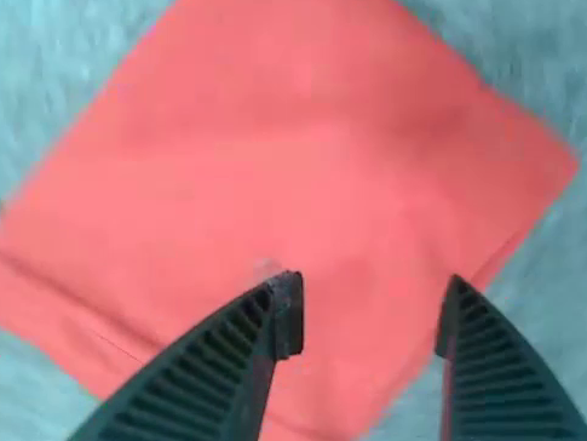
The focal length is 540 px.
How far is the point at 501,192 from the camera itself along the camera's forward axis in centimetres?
19.9

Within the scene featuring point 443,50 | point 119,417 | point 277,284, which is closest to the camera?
point 119,417

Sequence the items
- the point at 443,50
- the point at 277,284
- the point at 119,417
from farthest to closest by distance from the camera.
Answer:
the point at 443,50
the point at 277,284
the point at 119,417

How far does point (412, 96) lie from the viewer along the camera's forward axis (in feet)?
0.62

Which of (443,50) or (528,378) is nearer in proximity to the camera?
(528,378)

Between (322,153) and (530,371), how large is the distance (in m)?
0.12

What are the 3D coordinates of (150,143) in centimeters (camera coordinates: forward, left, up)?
(21.2, 5.4, 2.9)

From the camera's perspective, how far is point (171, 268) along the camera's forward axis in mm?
218

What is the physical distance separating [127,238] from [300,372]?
8.7cm

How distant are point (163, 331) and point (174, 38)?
11.3 cm

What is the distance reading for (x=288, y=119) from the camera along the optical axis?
200 mm

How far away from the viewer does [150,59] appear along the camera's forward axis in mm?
206

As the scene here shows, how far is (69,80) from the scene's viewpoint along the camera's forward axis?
0.686ft

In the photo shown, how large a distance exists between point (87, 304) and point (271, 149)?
96 millimetres

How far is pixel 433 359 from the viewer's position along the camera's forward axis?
222 mm

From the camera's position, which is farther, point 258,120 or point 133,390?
point 258,120

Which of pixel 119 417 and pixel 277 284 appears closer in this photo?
pixel 119 417

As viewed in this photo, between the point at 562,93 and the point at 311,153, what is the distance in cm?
9.6

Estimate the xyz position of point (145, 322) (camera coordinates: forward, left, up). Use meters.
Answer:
(0.225, 0.058, -0.040)

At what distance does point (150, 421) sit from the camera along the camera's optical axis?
0.09 metres

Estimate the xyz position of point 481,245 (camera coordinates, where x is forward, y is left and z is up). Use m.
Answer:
(0.201, -0.071, -0.009)

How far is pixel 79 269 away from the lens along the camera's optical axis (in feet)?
0.73

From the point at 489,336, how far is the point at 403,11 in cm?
13.2
